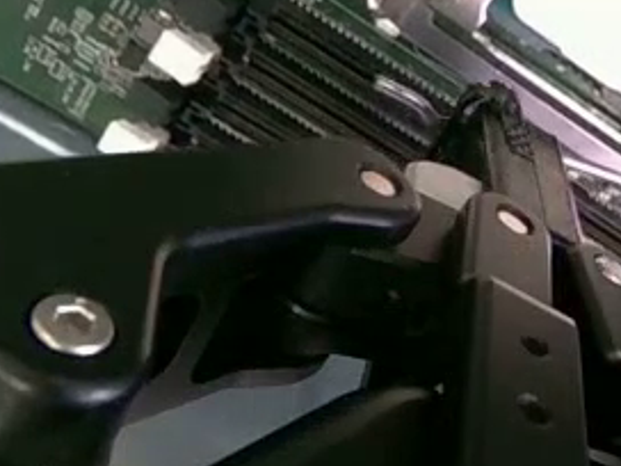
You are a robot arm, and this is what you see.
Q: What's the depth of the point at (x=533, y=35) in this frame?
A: The point at (x=533, y=35) sits about 0.154 m away.
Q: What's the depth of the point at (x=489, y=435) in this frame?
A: The point at (x=489, y=435) sits about 0.078 m away.
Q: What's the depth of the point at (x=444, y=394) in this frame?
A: The point at (x=444, y=394) sits about 0.089 m away.
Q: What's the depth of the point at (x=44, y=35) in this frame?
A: The point at (x=44, y=35) sits about 0.175 m away.
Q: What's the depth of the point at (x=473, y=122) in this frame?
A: The point at (x=473, y=122) sits about 0.153 m away.
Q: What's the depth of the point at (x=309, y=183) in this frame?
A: The point at (x=309, y=183) sits about 0.110 m away.
